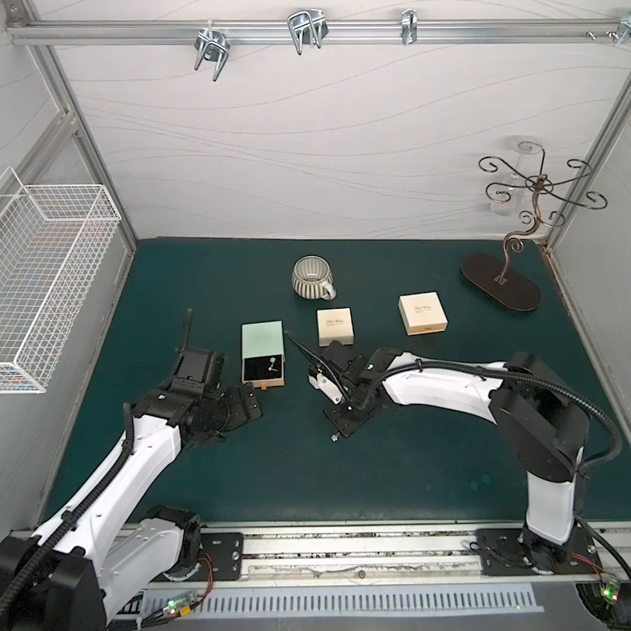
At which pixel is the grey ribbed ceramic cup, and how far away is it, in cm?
(309, 270), 105.8 cm
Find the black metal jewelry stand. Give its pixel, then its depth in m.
(489, 274), 1.136 m
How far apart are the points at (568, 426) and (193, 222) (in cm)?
102.6
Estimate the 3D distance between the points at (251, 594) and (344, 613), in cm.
15.2
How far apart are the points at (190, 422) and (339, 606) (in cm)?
41.1
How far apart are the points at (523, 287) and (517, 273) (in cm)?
5.4
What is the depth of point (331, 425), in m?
0.795
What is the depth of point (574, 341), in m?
1.055
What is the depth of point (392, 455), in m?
0.867
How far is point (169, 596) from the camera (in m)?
0.713
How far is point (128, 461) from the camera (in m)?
0.500
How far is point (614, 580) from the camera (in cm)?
72.4
